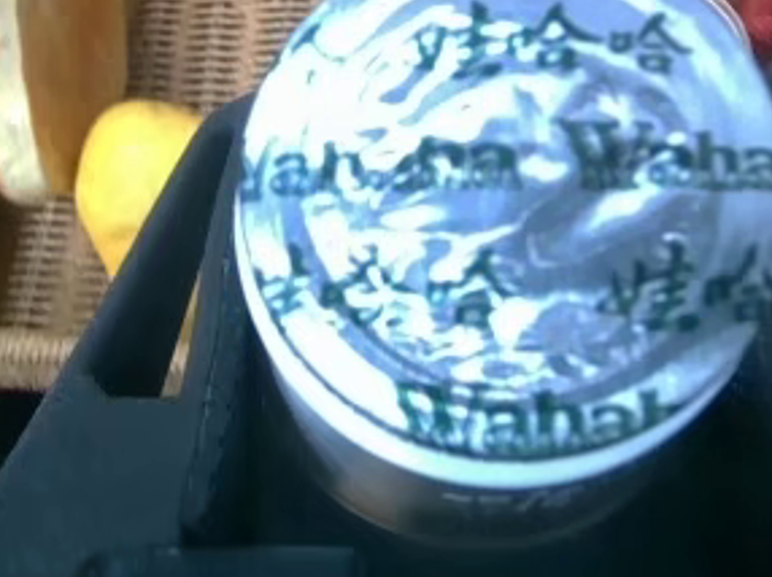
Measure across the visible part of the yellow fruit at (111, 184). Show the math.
Real size ≈ 4.6 cm
Edges: (86, 231), (157, 104)
Size in pixels = √((157 - 86)² + (231 - 104)²) = 145 px
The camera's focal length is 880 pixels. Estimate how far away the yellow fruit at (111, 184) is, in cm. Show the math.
Depth = focal length × real size / size in pixels = 880 × 4.6 / 145 = 27.9 cm
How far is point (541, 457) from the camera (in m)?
0.07
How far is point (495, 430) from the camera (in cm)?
6.5
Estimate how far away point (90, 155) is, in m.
0.28
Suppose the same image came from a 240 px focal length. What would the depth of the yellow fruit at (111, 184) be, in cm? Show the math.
Depth = focal length × real size / size in pixels = 240 × 4.6 / 145 = 7.6 cm
